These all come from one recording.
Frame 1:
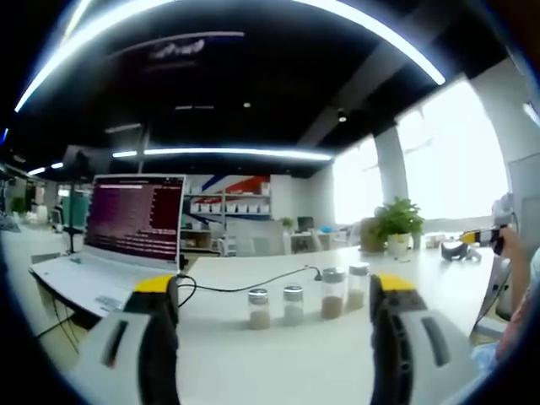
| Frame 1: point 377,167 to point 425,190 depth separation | 3.5 feet |
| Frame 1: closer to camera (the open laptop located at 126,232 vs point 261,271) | The open laptop located at 126,232 |
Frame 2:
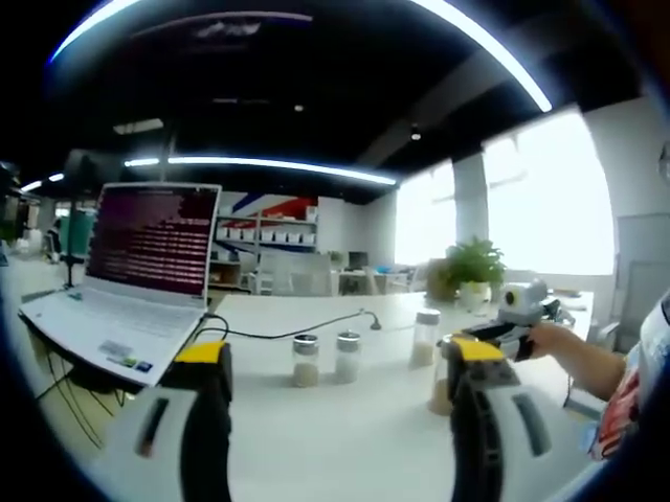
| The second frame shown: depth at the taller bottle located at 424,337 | 1.4 feet |
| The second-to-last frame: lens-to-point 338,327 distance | 1.0 feet |
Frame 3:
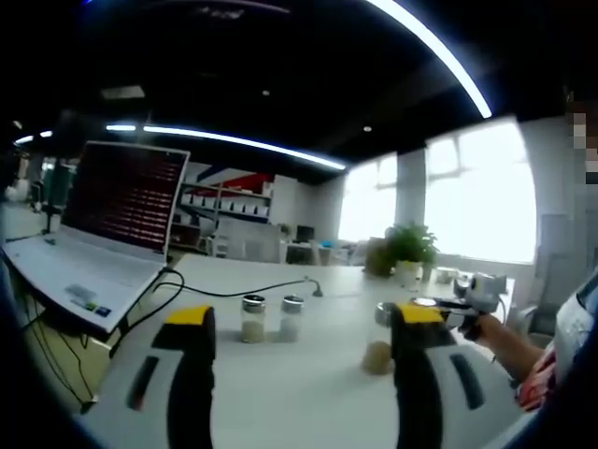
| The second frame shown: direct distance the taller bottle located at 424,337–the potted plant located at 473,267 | 2.4 feet |
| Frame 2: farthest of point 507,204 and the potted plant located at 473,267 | Point 507,204 |
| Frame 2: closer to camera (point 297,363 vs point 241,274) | Point 297,363 |
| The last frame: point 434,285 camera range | 3.0 feet |
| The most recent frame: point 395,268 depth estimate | 3.4 feet |
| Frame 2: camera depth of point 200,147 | 10.0 feet |
